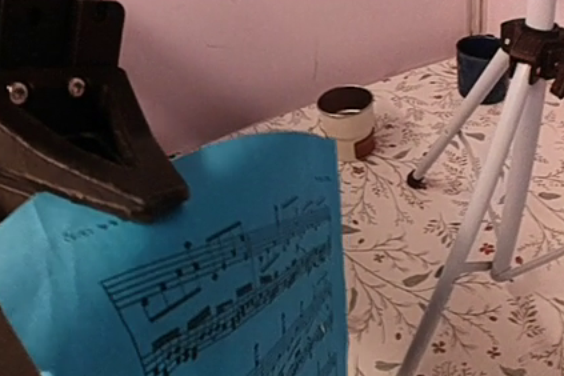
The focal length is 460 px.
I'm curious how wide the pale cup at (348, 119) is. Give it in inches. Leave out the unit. 2.8
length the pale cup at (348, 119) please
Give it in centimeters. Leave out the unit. 10.4
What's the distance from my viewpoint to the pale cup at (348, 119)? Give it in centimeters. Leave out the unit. 57.1
